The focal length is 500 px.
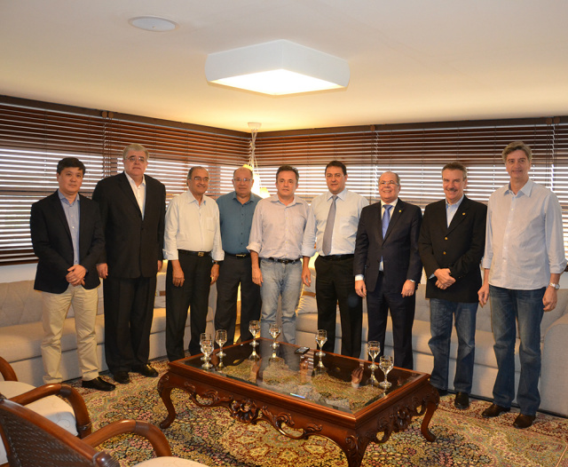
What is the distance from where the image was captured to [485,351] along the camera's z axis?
150 inches

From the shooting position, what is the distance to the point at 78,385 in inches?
154

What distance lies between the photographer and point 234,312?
4.46 m

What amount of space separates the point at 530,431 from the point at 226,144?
5.27 m

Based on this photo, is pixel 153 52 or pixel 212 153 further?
pixel 212 153

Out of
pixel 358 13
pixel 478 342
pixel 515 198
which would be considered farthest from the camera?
pixel 478 342

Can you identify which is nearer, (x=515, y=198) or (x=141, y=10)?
(x=141, y=10)

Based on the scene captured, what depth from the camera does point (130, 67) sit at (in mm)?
3705

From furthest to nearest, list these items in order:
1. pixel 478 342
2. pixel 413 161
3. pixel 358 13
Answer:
pixel 413 161
pixel 478 342
pixel 358 13

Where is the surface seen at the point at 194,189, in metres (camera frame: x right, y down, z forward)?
(-0.75, -0.37, 4.25)

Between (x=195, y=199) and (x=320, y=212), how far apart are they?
3.51 feet

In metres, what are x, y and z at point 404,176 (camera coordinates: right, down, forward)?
(1.47, -0.70, 6.16)

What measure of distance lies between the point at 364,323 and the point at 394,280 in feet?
3.08

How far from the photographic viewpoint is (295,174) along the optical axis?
165 inches

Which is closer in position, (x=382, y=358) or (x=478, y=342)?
(x=382, y=358)

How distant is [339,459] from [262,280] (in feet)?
5.69

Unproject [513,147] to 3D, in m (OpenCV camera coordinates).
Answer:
(1.47, -0.55, 3.22)

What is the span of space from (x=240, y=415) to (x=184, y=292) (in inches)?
68.6

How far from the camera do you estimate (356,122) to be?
624 centimetres

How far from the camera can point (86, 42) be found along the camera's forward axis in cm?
311

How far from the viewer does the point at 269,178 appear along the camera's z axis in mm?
7402

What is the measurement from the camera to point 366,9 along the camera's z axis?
2.46 meters

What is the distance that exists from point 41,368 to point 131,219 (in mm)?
1314
